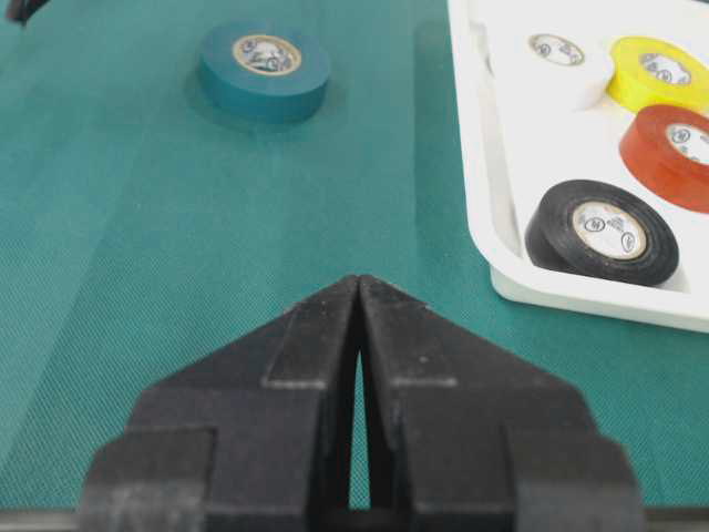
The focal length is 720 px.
**Question:** How far should the jaws open to grab the blue tape roll (millimetres)?
**Answer:** 67

